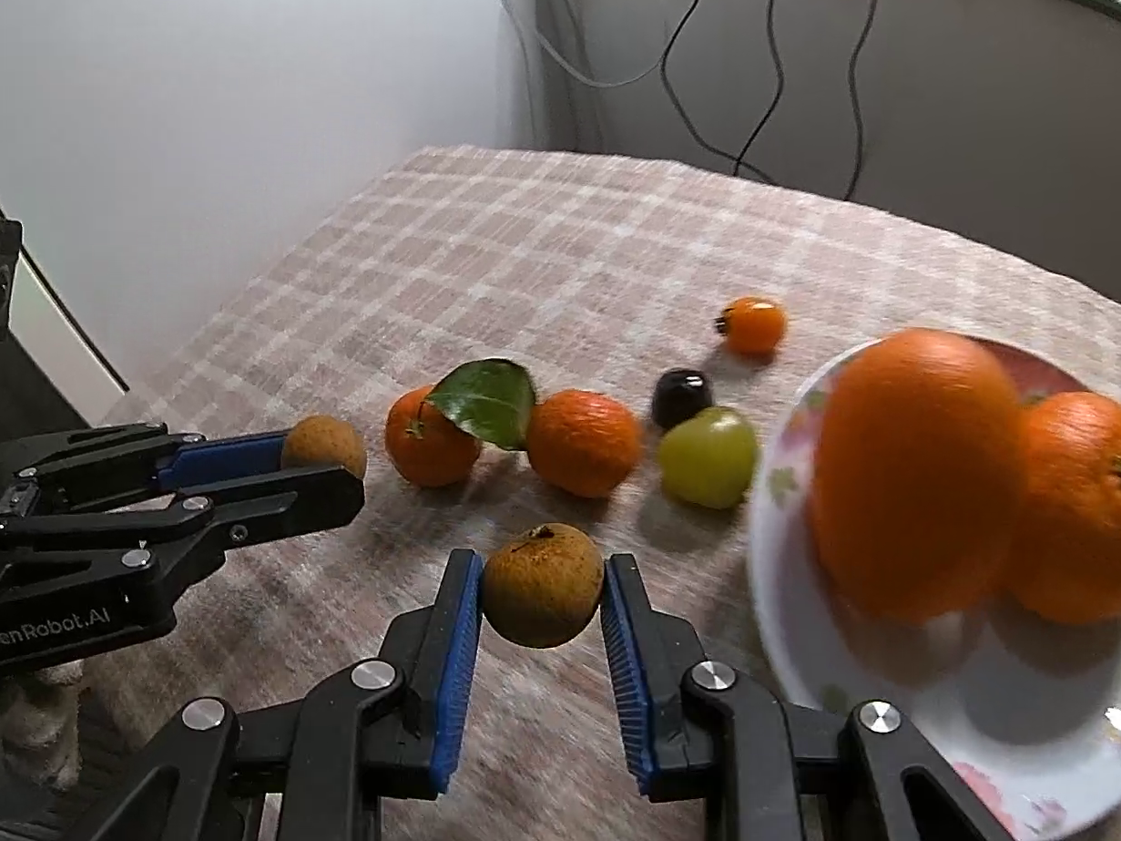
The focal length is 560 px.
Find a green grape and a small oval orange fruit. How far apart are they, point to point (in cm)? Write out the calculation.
Green grape: at (710, 454), depth ≈ 17.4 cm
Small oval orange fruit: at (432, 454), depth ≈ 19.6 cm
Difference in the image plane ≈ 9.3 cm
Depth difference = 19.6 - 17.4 = 2.2 cm
Total distance = √(difference in the image plane² + depth difference²) = √(9.3² + 2.2²) = 9.6 cm
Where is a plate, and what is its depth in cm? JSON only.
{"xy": [958, 671], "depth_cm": 12.1}
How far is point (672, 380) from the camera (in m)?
0.205
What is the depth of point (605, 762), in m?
0.138
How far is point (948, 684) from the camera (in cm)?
12.0
